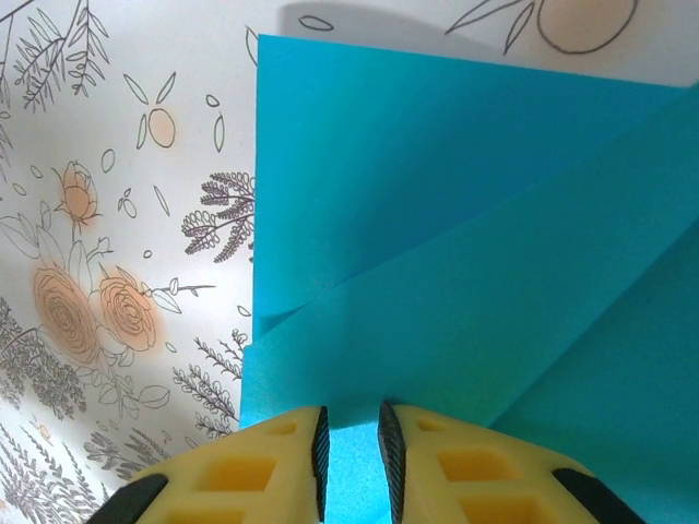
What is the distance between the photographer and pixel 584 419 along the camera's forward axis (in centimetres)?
7.5

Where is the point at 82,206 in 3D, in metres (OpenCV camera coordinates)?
(-0.083, -0.017, 0.129)

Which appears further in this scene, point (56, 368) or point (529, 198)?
point (56, 368)

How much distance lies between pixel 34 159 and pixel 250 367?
0.099 metres

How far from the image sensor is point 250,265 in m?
0.102

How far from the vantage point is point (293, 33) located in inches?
3.07

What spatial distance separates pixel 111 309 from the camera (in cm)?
14.0

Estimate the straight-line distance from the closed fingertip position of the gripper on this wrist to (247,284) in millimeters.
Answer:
42

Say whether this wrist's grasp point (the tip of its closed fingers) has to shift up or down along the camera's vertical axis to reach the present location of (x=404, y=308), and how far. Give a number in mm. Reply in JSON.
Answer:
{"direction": "up", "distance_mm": 26}

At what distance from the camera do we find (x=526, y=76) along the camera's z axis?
62mm

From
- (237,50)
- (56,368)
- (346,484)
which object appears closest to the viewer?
(237,50)

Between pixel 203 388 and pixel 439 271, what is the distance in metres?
0.087

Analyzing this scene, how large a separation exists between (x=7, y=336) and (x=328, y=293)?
0.184 meters

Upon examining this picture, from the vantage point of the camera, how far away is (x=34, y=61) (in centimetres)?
11.8

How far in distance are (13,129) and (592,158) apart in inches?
6.40

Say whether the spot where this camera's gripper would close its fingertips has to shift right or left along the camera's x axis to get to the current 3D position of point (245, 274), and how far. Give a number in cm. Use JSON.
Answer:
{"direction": "left", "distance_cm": 2.7}

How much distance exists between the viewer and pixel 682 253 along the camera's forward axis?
0.198 feet

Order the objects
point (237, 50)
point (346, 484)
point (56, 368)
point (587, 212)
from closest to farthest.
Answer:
1. point (587, 212)
2. point (237, 50)
3. point (346, 484)
4. point (56, 368)

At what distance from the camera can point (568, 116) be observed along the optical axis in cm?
6.1

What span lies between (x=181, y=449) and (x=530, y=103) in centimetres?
14.9

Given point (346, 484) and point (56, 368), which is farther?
point (56, 368)

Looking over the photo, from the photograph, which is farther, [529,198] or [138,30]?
[138,30]

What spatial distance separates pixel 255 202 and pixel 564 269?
6.3 cm

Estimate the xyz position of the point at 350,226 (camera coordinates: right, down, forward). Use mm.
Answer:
(-1, -7, 85)

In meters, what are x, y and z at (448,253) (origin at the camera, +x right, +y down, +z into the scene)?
(0.017, -0.001, 0.077)

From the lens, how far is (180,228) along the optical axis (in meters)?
0.110

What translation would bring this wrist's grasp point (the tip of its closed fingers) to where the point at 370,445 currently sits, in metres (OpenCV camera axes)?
(0.003, 0.008, 0.008)
